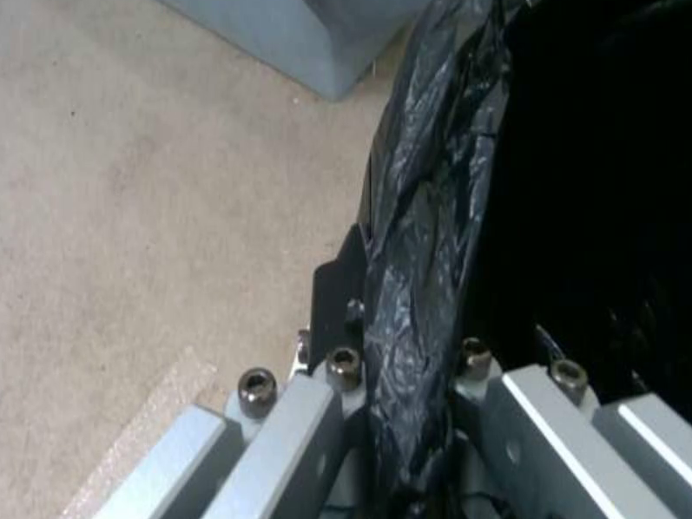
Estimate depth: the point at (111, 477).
40.9 cm
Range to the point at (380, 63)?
65.2 cm
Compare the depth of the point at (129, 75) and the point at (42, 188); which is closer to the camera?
the point at (42, 188)
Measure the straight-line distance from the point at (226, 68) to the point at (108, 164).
21.5 cm
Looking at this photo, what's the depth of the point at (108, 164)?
61.2 cm
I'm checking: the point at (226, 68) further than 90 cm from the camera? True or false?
false
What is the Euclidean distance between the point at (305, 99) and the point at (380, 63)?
12.3 cm
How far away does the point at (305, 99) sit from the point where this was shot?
63.4 cm
